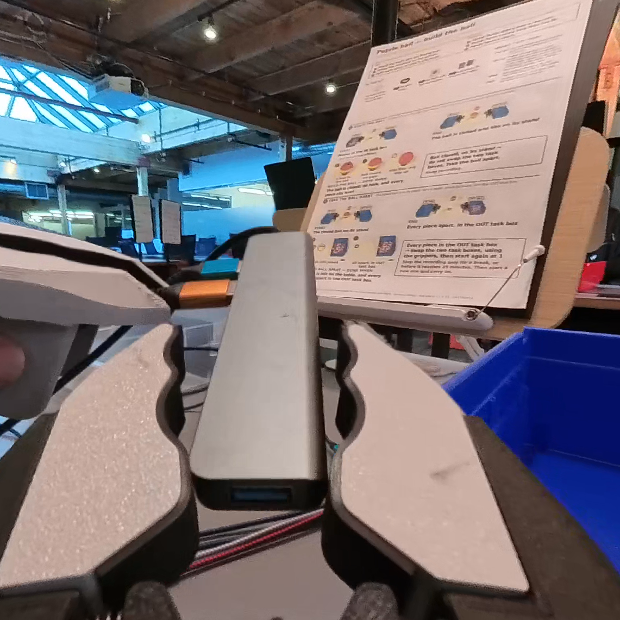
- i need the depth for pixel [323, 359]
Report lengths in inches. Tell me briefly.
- The camera sees pixel [323, 359] at a depth of 26.5 inches.
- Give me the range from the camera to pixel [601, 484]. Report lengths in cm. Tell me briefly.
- Pixel [601, 484] lies at roughly 33.1 centimeters from the camera.
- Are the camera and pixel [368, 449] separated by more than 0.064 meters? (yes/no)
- Yes
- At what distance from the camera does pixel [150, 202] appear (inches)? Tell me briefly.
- In this image, the depth of pixel [150, 202] is roughly 124.7 inches.
